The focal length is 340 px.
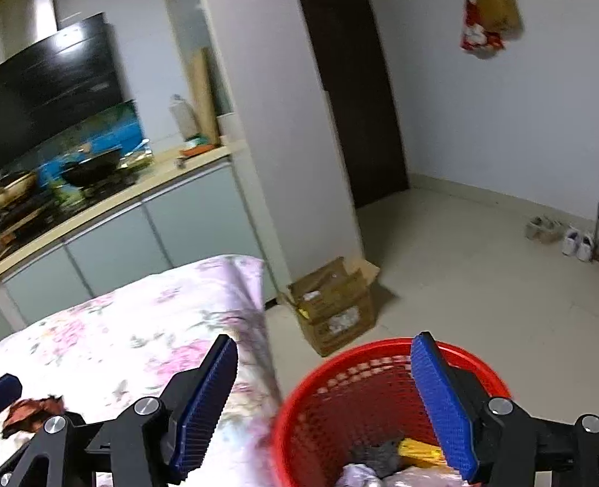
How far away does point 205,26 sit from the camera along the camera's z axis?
93.8cm

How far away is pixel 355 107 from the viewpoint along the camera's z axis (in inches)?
83.75

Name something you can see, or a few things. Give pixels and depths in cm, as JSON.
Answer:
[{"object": "upright red basket", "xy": [385, 446], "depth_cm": 32.0}]

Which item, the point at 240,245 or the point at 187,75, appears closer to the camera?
the point at 240,245

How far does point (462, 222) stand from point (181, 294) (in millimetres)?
1724

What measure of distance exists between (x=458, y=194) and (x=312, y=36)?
4.680 ft

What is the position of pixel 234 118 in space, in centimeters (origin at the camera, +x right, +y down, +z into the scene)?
(-21.6, -40.8, 104.0)

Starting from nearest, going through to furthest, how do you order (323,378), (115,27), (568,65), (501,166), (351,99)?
(323,378)
(568,65)
(115,27)
(501,166)
(351,99)

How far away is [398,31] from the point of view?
1860 mm

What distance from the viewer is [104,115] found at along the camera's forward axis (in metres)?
1.453

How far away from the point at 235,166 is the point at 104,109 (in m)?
0.807

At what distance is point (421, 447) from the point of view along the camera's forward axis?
0.281 meters

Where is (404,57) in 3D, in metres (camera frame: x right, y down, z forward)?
(0.684, -1.268, 1.957)

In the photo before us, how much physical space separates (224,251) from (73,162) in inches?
29.77

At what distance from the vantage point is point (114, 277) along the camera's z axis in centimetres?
120.2

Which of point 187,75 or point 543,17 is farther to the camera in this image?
point 187,75

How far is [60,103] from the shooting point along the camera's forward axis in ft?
4.064

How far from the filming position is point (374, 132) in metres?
2.244
